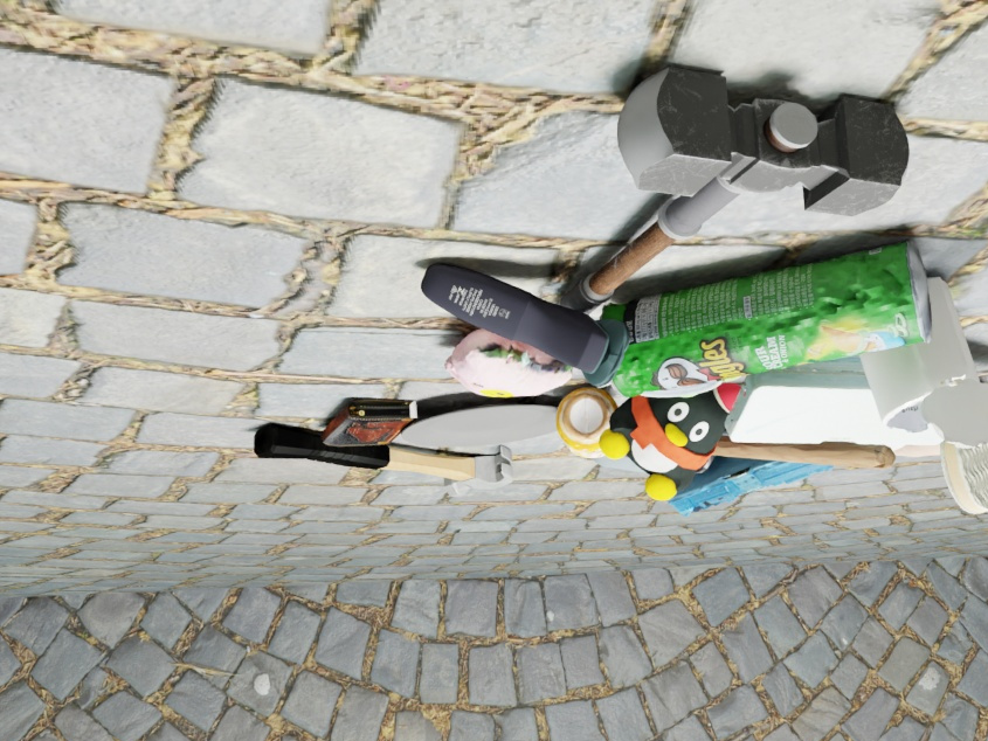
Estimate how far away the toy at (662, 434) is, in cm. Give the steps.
Opposite edges: (600, 436), (723, 435)
Actual span parallel to the image plane ≈ 11.3 cm
Span in the image = √((723 − 600)² + (436 − 435)²) = 123 px
Focal length ≈ 1070 px
Depth = focal length × actual span ÷ span in the image = 1070 × 11.3 ÷ 123 = 98.3 cm
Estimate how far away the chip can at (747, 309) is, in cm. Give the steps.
Opposite edges: (617, 368), (929, 301)
Actual span parallel to the image plane ≈ 22.2 cm
Span in the image = √((929 − 617)² + (368 − 301)²) = 319 px
Depth = focal length × actual span ÷ span in the image = 1070 × 22.2 ÷ 319 = 74.5 cm
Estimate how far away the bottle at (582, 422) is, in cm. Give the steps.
Opposite edges: (586, 386), (586, 458)
Actual span parallel to the image plane ≈ 7.1 cm
Span in the image = 458 − 386 = 72 px
Depth = focal length × actual span ÷ span in the image = 1070 × 7.1 ÷ 72 = 105.5 cm
